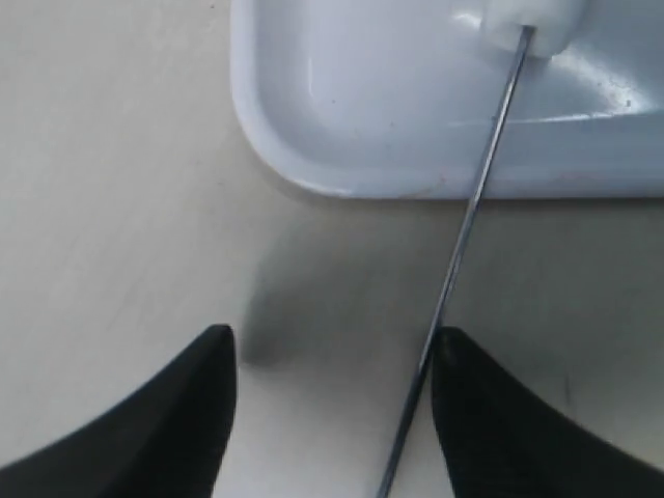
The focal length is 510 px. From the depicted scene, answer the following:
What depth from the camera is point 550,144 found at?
12.3cm

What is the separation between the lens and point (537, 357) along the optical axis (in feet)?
0.409

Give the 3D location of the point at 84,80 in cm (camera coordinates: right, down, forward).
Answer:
(-7.6, -4.5, 16.0)

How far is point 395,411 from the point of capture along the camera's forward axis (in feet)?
0.425

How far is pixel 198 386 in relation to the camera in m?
0.090

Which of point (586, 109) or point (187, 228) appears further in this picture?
point (187, 228)

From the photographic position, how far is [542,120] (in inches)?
4.92

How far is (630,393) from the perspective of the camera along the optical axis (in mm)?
120

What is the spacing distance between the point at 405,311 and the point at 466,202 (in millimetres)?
32

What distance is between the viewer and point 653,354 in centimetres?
12.0

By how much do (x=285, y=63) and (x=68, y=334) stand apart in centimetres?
10.0

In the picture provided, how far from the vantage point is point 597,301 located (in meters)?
0.123

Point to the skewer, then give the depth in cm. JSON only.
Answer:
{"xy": [457, 259], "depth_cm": 13.1}

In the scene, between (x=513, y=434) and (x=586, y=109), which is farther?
(x=586, y=109)

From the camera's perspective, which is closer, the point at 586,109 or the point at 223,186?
the point at 586,109

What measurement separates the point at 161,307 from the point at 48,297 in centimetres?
3.6

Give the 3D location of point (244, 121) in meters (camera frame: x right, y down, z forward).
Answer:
(-0.022, -0.027, 0.134)

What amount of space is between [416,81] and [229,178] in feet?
0.190
